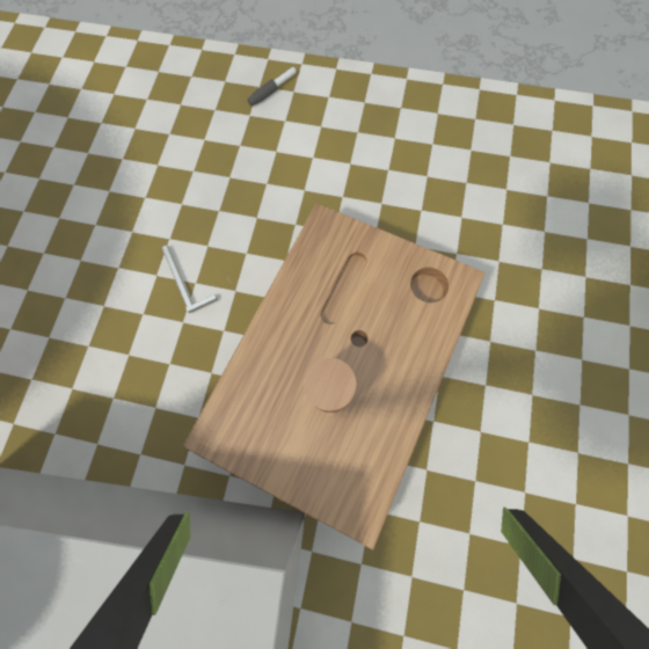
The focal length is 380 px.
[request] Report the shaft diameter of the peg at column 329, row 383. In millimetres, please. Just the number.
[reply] 21
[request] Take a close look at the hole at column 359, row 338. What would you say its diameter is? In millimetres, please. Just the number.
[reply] 8
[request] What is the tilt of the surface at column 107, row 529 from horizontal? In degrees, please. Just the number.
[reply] 90
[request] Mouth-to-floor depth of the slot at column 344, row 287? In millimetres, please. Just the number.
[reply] 4
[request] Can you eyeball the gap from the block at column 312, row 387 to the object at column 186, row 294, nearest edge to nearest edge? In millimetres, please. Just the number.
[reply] 32
